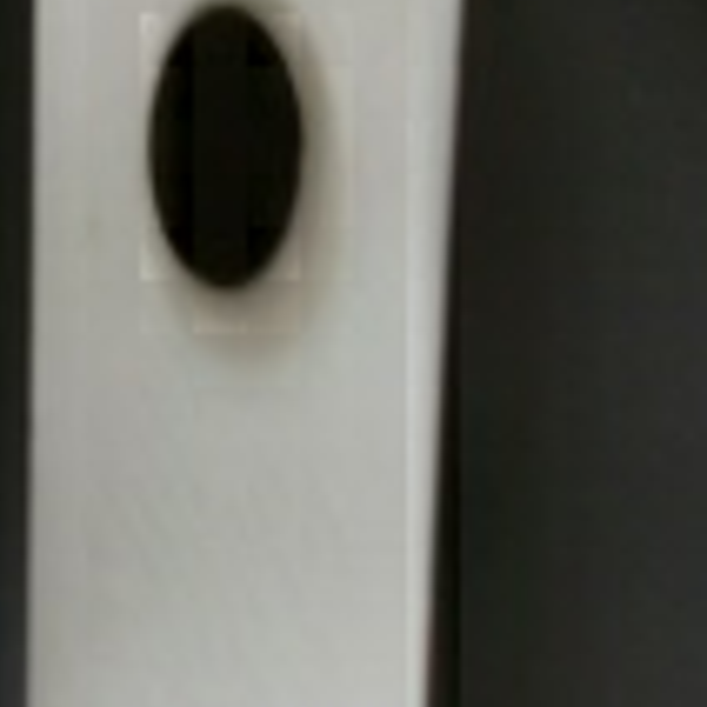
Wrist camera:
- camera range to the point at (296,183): 10.5 cm
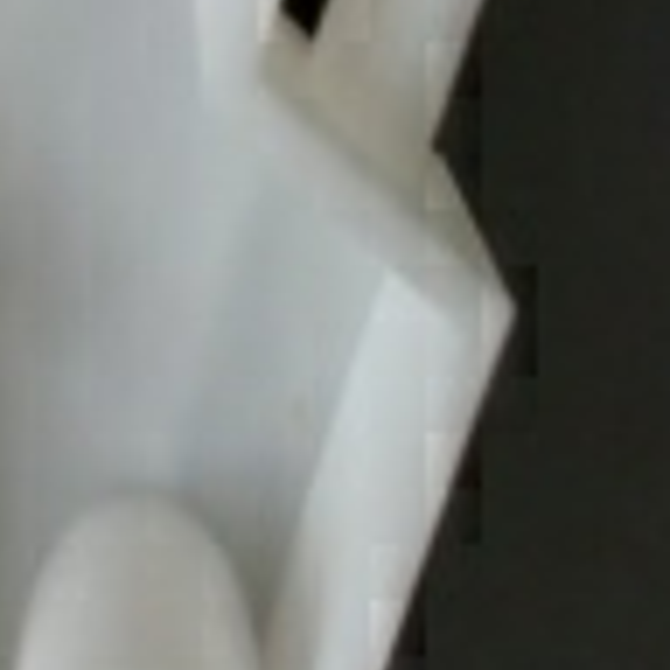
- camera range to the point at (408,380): 12.9 cm
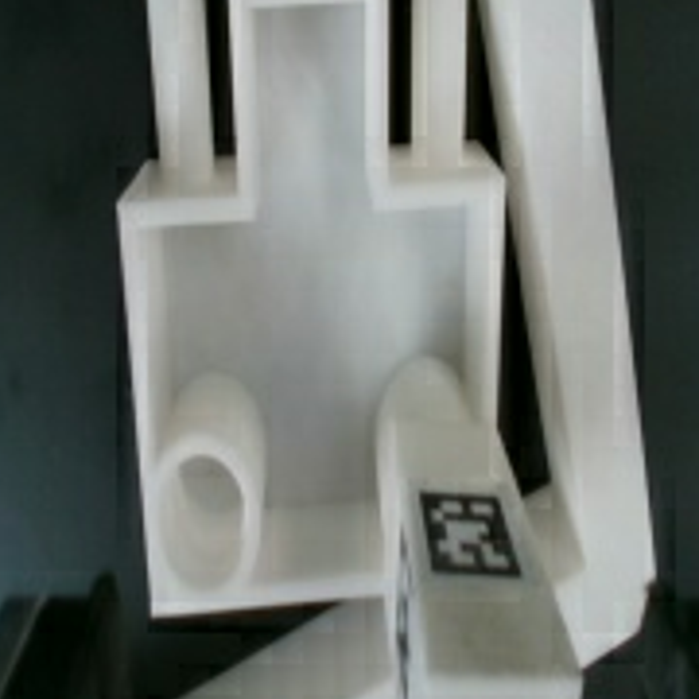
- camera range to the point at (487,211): 17.1 cm
